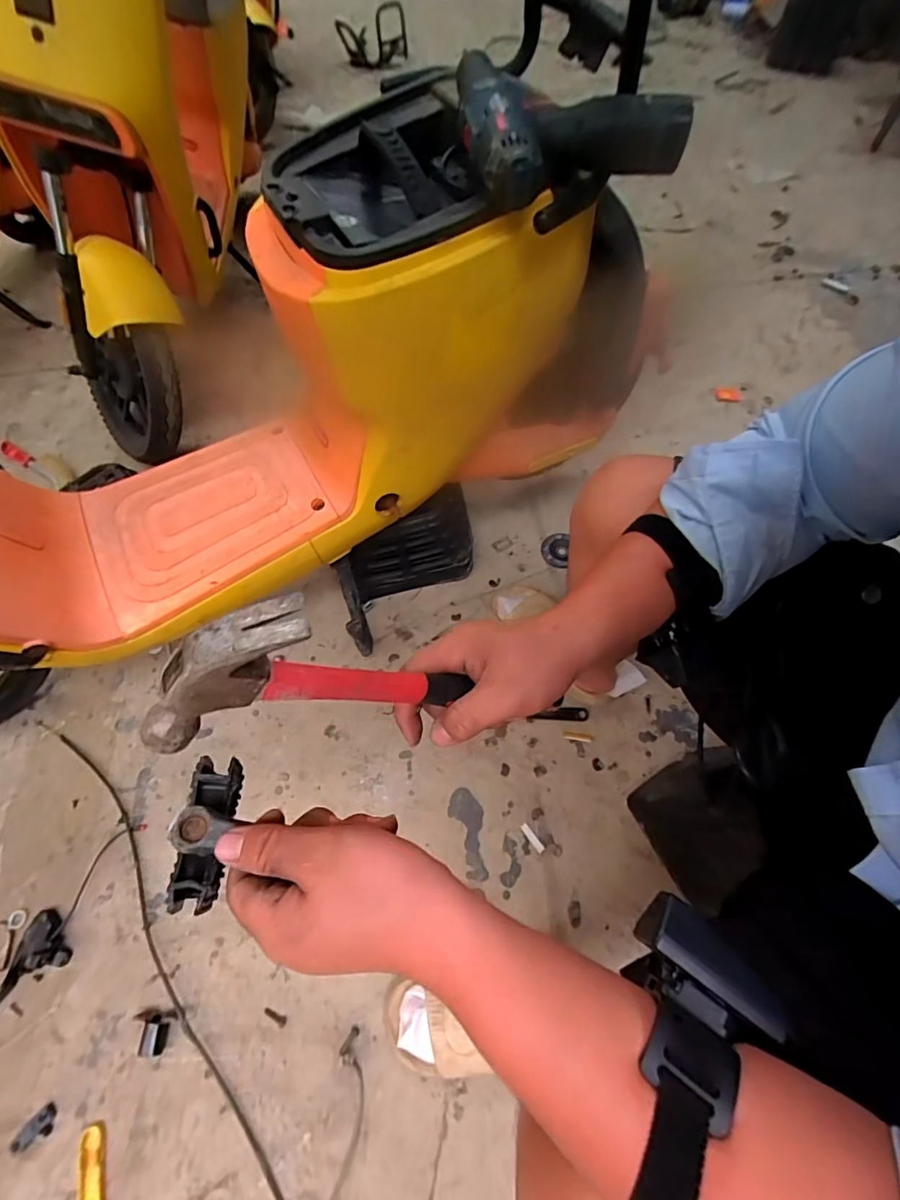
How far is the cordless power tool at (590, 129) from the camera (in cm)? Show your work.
Opposite edges: (457, 120), (677, 167)
True span across the line of sight ≈ 21.5 cm
Span in the image = sqrt((677 - 457)^2 + (167 - 120)^2) = 225 px
Focal length ≈ 490 px
Distance from the camera = focal length * true span / span in the image = 490 * 21.5 / 225 = 46.8 cm
